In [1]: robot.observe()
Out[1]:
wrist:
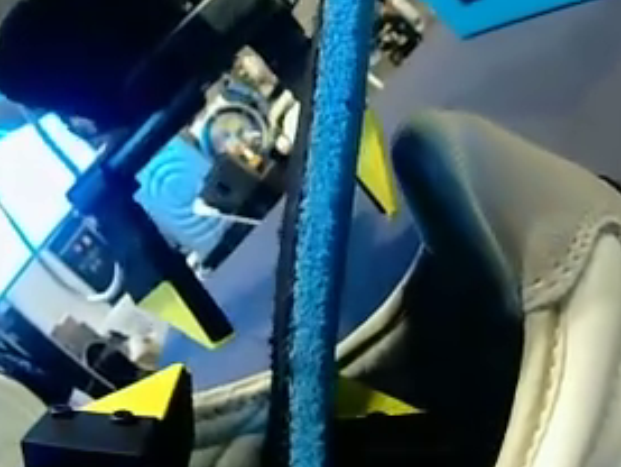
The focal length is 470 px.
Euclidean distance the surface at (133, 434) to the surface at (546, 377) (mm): 74
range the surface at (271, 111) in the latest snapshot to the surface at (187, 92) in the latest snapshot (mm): 3174
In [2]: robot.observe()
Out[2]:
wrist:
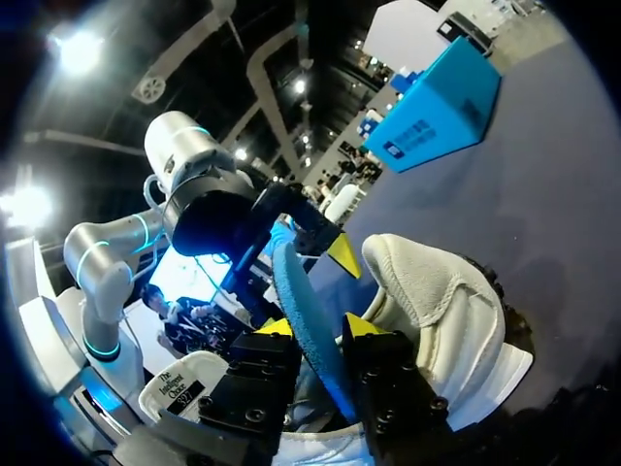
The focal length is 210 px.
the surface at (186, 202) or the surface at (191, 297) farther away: surface at (191, 297)
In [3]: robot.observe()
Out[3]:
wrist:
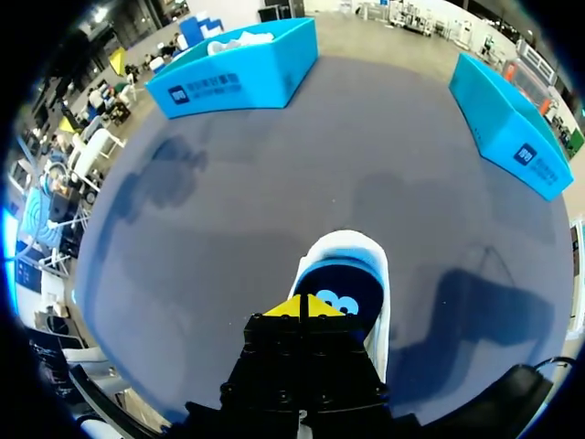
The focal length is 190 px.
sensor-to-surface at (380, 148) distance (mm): 264
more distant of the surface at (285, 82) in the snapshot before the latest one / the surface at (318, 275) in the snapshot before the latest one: surface at (285, 82) in the snapshot before the latest one
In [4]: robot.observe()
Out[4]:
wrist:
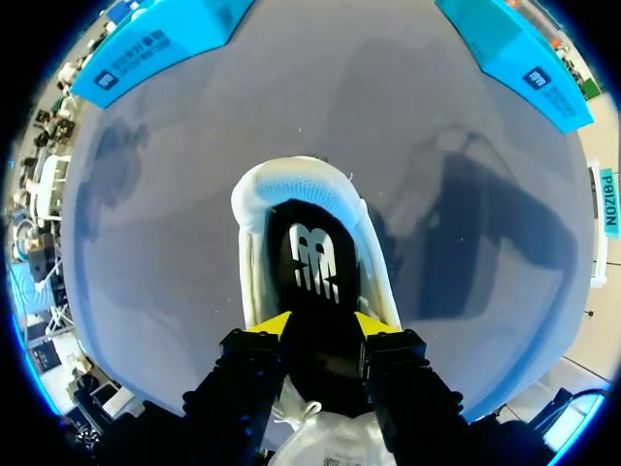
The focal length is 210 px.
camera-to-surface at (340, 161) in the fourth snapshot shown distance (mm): 177
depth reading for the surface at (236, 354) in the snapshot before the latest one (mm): 183
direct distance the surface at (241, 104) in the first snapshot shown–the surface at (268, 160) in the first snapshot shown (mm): 523
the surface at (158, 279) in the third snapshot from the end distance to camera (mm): 1452
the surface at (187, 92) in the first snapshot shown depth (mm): 181
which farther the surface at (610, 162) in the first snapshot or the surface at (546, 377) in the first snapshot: surface at (610, 162) in the first snapshot
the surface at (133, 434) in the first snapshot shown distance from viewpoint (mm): 78
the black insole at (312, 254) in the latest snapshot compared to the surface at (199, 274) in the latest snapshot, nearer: black insole at (312, 254) in the latest snapshot
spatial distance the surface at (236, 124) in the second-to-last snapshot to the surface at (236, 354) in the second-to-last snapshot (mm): 375
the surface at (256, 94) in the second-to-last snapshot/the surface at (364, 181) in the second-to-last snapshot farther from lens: surface at (256, 94) in the second-to-last snapshot
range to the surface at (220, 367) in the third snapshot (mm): 177
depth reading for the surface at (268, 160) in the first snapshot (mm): 2986
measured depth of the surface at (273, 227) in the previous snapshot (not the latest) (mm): 236
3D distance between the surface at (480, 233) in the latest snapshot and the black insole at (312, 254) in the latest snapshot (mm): 186
